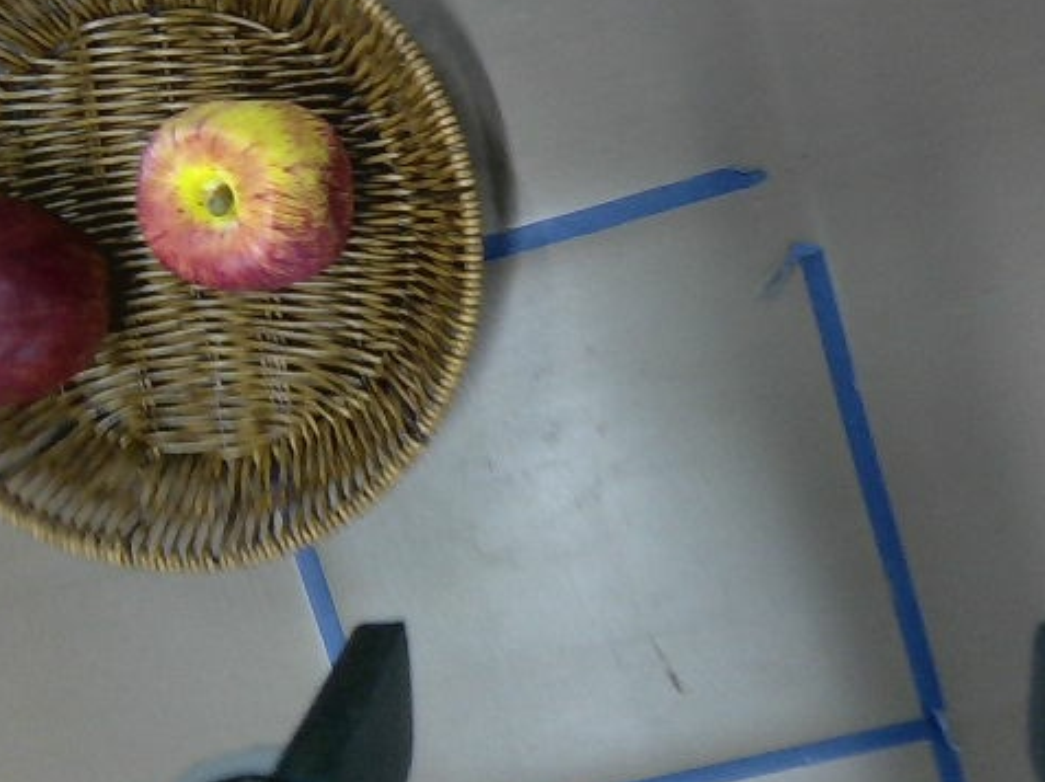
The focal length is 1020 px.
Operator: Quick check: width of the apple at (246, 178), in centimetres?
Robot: About 7.1 centimetres across.
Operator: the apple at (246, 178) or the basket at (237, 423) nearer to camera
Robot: That's the apple.
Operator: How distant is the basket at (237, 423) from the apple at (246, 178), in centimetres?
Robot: They're about 12.4 centimetres apart.
